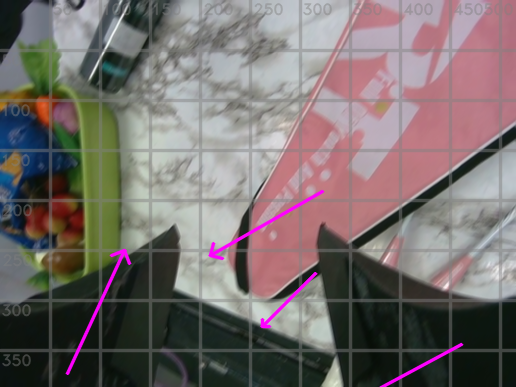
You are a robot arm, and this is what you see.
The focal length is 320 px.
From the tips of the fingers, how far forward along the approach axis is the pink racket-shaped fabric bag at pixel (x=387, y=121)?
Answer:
16.7 cm
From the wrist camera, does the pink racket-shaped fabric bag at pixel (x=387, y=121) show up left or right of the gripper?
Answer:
right
